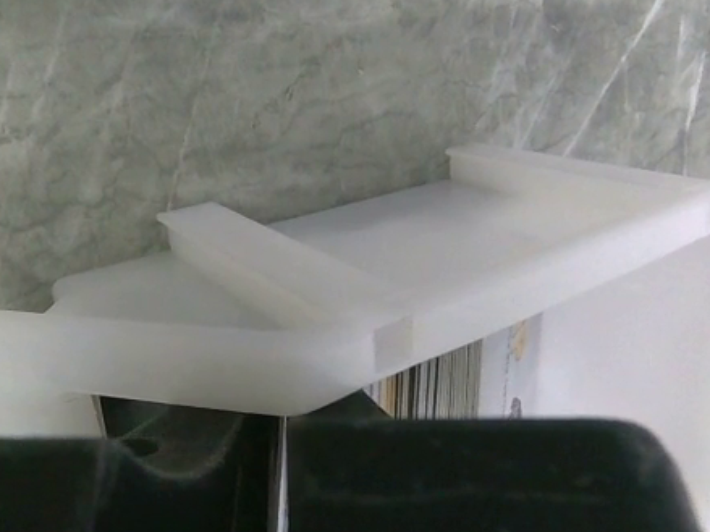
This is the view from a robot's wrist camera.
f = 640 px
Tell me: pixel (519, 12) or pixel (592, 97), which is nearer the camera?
Pixel (519, 12) is closer to the camera.

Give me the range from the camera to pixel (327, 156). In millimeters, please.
170mm.

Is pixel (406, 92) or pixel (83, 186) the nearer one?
Pixel (83, 186) is nearer.

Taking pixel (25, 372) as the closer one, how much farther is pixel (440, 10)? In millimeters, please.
About 75mm further away.

